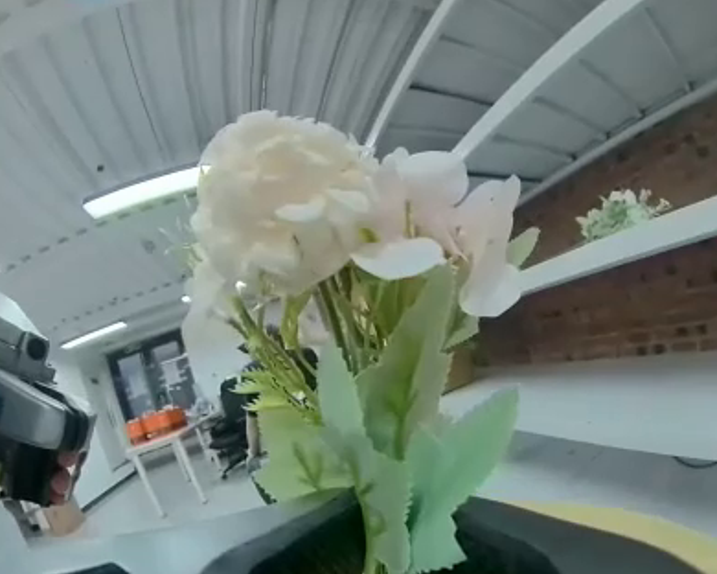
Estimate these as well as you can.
closer one? the point at (173,284) / the point at (640,276)

point at (640,276)

In terms of distance to the camera, which is greater: the point at (517,170) or the point at (521,359)?

point at (521,359)

How far is the point at (133,427) from where the picture was taken in centimetres? Digits only.

216.1

depth from camera for the point at (478,390)
Use centimetres. Digits only.

113.9

How far from the point at (478,390) is the point at (133,427) in centimetres? Digits only.

313.9

distance camera the point at (625,482)
Use centimetres. Digits only.

56.9

